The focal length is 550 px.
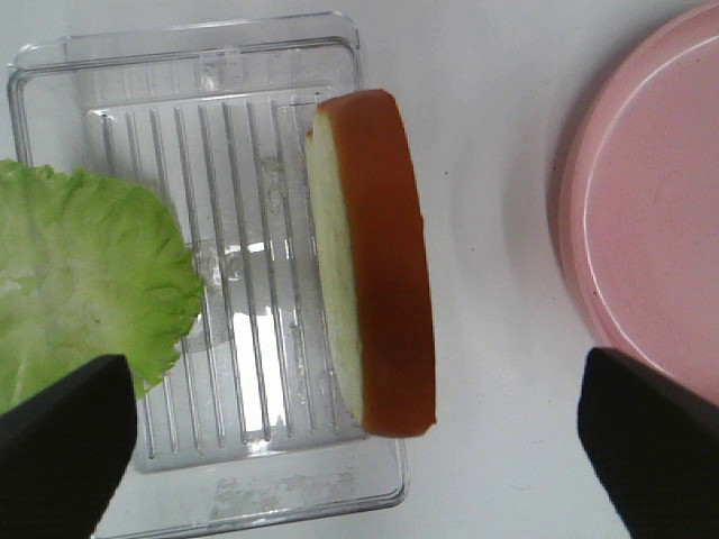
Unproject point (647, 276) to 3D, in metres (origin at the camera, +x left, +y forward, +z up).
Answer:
(-0.142, 0.273, -0.016)

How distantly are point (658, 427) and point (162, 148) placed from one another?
9.03 inches

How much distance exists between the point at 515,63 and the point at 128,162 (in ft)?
0.620

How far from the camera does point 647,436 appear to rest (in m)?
0.097

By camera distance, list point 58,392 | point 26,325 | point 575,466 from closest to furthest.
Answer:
point 58,392 < point 26,325 < point 575,466

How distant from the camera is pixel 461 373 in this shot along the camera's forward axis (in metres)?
0.274

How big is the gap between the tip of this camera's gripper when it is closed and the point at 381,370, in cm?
1.3

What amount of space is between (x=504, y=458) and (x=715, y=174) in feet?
0.571

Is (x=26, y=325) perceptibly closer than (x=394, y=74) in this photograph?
Yes

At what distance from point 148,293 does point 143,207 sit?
0.127 ft

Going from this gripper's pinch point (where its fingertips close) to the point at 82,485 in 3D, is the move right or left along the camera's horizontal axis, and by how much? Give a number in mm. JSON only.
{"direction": "left", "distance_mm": 48}

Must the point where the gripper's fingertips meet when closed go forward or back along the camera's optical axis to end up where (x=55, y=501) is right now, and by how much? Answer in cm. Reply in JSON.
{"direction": "back", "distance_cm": 3.0}

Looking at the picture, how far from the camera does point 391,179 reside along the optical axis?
133mm

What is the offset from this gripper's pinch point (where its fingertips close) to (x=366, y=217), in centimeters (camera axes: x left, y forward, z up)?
(-0.2, 1.0, 3.8)

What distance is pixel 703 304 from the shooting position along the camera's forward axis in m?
0.277

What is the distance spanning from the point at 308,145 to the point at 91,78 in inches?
3.54

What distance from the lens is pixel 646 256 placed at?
0.894ft

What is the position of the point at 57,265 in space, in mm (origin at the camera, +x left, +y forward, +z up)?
(115, 214, -8)

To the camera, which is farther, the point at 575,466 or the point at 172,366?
the point at 575,466

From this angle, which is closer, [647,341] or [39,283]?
[39,283]

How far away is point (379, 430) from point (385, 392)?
0.58 inches

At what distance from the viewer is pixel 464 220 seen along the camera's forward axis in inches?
10.68

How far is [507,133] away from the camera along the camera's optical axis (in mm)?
271

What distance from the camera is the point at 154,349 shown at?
9.98 inches

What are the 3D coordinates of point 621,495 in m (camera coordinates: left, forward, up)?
(-0.050, 0.106, -0.048)

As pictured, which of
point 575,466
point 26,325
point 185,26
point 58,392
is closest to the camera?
point 58,392

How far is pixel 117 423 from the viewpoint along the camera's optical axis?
11.1 centimetres
